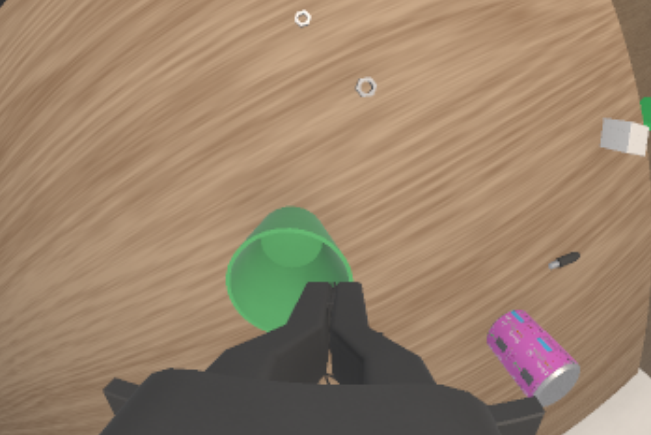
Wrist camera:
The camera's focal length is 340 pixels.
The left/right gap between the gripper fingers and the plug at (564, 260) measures 10.5 in right.
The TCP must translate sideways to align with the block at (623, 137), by 12.5 in right.
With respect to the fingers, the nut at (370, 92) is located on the right.
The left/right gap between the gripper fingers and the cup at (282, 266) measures 2.5 in left.
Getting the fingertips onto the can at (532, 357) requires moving 7.7 in right, 6.7 in down and 6.3 in forward.
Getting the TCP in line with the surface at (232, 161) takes 4.1 in left and 1.6 in up.
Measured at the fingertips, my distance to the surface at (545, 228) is 13.2 in.
